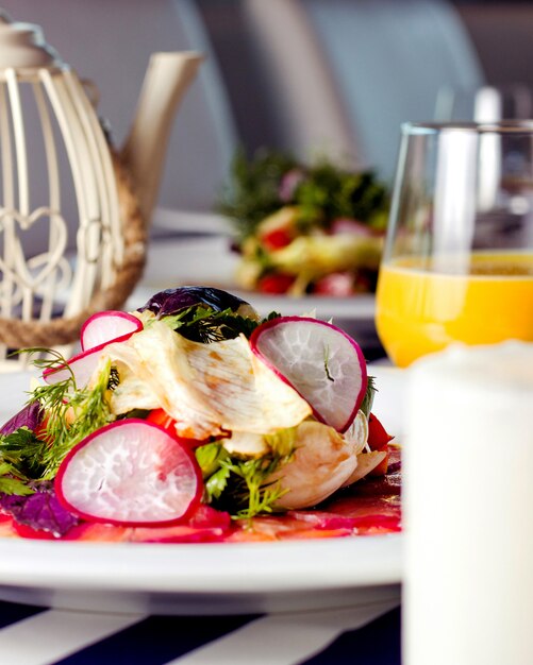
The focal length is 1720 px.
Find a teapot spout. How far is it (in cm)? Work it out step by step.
Pixel: (156, 121)
Opposite edges: (146, 221), (176, 53)
Apparent size = sqrt((176 - 146)^2 + (221 - 53)^2) = 171 px
Physical size ≈ 7.6 cm
Depth = focal length * physical size / apparent size = 1720 * 7.6 / 171 = 76.4 cm
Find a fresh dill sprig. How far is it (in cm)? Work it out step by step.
Pixel: (71, 414)
Opposite edges: (40, 477), (107, 359)
Apparent size = sqrt((107 - 40)^2 + (477 - 359)^2) = 136 px
Physical size ≈ 3.9 cm
Depth = focal length * physical size / apparent size = 1720 * 3.9 / 136 = 49.3 cm
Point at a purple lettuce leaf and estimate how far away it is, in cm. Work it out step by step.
Pixel: (190, 300)
Opposite edges: (138, 308), (245, 301)
Apparent size = sqrt((245 - 138)^2 + (308 - 301)^2) = 107 px
Physical size ≈ 3.2 cm
Depth = focal length * physical size / apparent size = 1720 * 3.2 / 107 = 51.4 cm
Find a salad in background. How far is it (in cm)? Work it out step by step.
Pixel: (305, 225)
Opposite edges: (225, 193), (380, 255)
Apparent size = sqrt((380 - 225)^2 + (255 - 193)^2) = 167 px
Physical size ≈ 9.2 cm
Depth = focal length * physical size / apparent size = 1720 * 9.2 / 167 = 94.8 cm
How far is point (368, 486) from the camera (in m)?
0.498
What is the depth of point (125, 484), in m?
0.464
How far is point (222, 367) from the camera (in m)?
0.484
